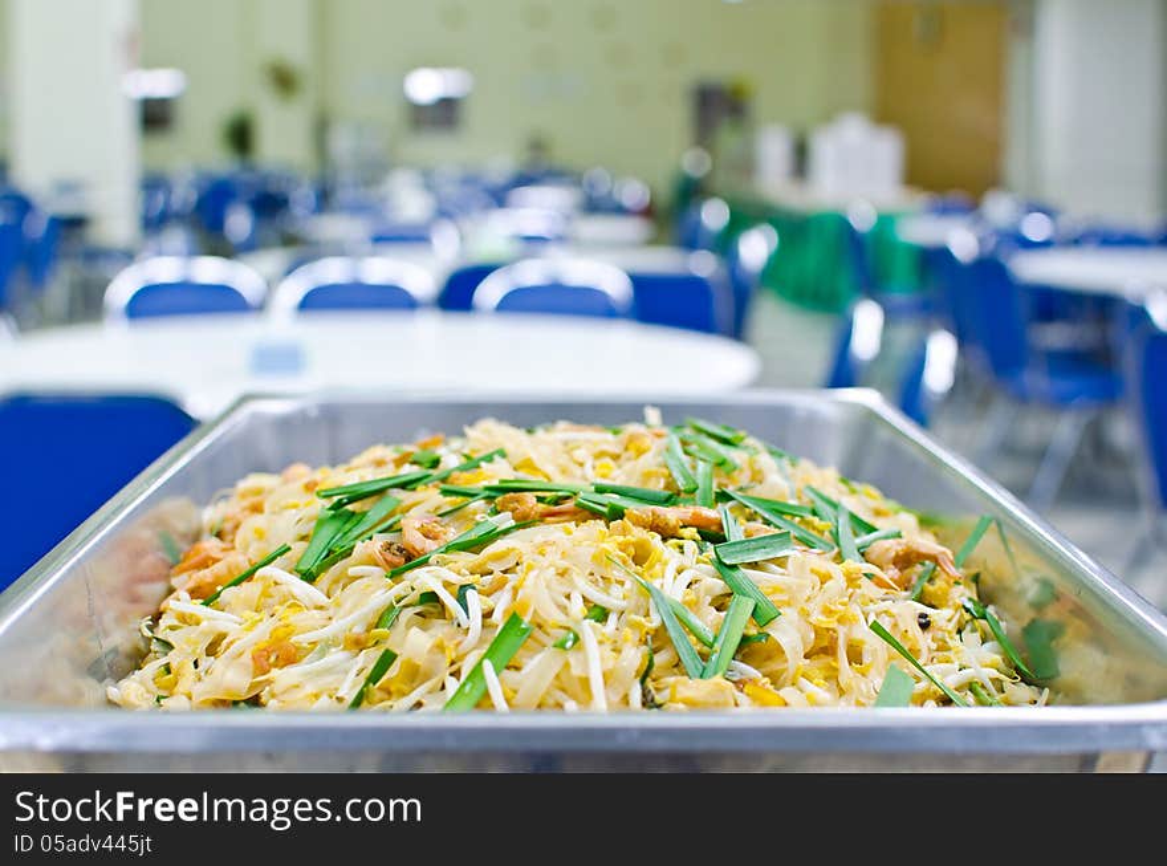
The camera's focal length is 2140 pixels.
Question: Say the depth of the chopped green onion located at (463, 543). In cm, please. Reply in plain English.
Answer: Looks like 74.7 cm.

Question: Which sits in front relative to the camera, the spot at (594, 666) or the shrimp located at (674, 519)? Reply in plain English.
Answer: The spot at (594, 666).

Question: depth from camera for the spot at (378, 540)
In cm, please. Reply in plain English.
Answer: Roughly 77.6 cm from the viewpoint.

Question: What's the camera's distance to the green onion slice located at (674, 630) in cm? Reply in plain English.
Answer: Around 68.4 cm.

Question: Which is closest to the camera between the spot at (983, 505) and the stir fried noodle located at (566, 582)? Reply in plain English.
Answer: The stir fried noodle located at (566, 582), I think.

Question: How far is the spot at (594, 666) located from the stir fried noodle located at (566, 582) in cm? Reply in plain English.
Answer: roughly 5.4 cm

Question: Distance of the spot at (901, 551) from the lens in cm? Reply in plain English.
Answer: Its depth is about 81.2 cm.

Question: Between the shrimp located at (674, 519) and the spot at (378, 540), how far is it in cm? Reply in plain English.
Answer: Roughly 10.7 cm in a straight line.

